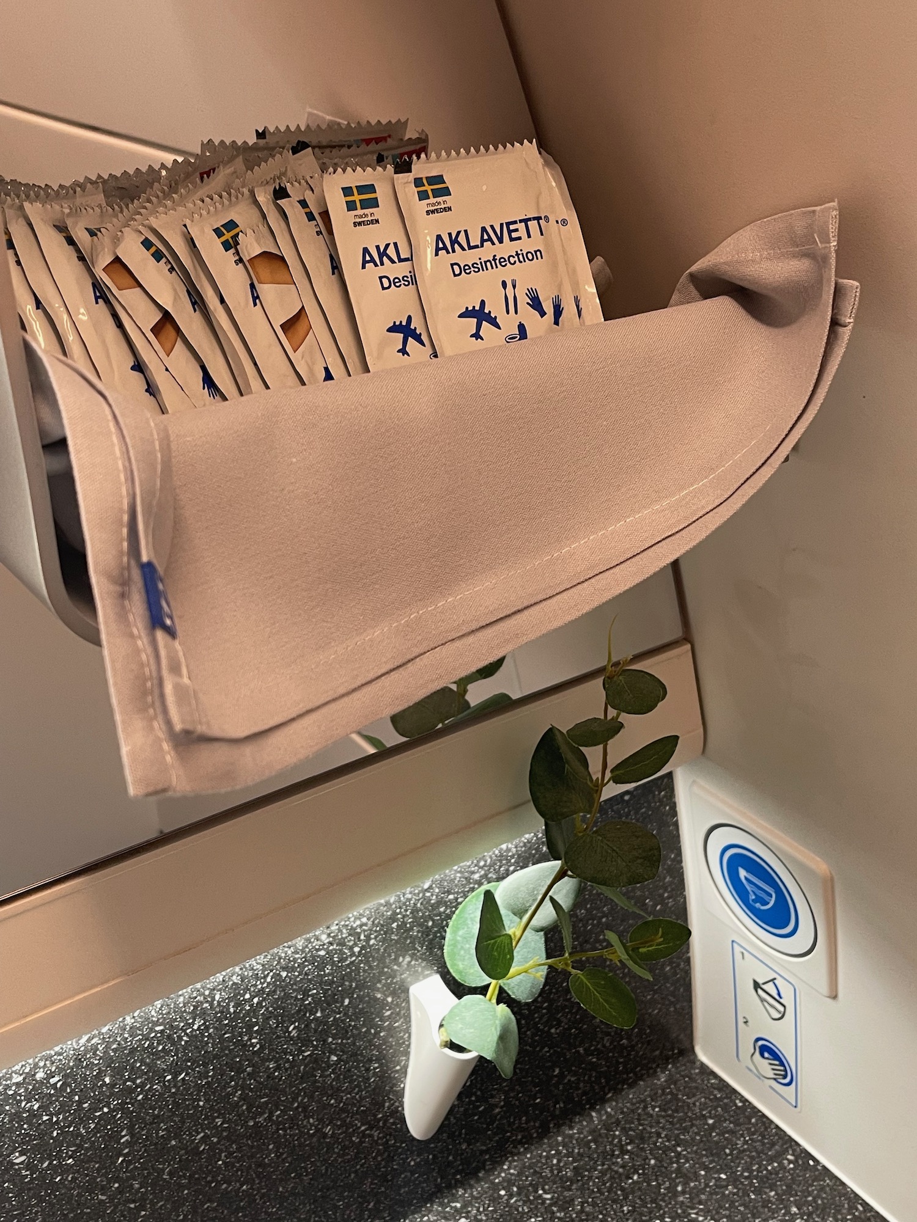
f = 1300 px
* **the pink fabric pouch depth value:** 18.7 in
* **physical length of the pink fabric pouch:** 11.7 in
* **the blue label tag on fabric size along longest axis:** 1.0 in
